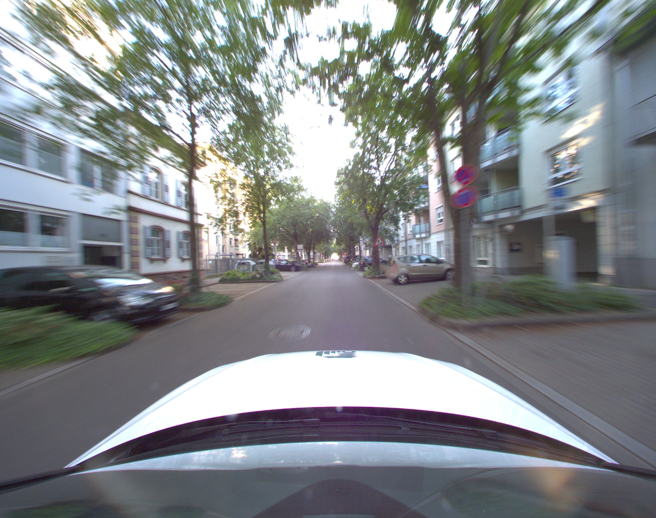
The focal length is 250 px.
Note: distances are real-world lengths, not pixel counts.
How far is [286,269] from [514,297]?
95.2 ft

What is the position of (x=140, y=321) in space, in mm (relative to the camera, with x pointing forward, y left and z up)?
(5688, 4460, -1473)

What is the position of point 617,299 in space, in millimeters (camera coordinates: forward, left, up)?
(5256, -6104, -897)

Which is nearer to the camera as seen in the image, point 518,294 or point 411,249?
point 518,294

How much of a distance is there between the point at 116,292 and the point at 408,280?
11.6 metres

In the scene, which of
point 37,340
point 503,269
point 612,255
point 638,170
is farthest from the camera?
point 503,269

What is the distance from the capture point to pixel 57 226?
408 inches

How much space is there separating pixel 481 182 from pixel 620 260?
6406 mm

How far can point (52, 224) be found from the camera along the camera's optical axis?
10316mm

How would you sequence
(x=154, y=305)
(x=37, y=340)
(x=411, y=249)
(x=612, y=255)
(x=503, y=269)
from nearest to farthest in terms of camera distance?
1. (x=37, y=340)
2. (x=154, y=305)
3. (x=612, y=255)
4. (x=503, y=269)
5. (x=411, y=249)

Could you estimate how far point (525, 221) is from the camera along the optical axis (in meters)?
13.5

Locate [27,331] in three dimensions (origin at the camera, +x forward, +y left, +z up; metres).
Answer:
(4.23, 5.26, -1.25)

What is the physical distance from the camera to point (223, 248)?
4362 centimetres

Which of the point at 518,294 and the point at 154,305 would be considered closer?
the point at 518,294

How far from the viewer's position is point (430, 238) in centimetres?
2325

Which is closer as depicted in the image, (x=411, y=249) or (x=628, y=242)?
(x=628, y=242)

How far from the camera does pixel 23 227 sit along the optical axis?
33.9ft

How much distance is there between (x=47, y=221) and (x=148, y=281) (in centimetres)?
767

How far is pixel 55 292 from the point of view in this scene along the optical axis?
5779 mm

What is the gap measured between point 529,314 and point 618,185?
6459mm

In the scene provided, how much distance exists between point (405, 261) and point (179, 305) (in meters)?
10.4

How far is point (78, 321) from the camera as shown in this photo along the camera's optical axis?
5.07 meters

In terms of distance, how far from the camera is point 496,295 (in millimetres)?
5775
